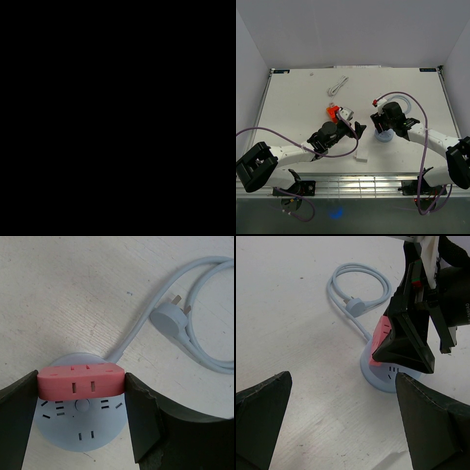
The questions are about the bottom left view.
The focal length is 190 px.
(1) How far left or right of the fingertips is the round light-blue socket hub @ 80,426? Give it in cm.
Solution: 0.3 left
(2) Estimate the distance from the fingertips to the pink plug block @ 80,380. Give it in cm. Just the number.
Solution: 2.2
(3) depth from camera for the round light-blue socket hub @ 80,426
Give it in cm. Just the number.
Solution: 19.1
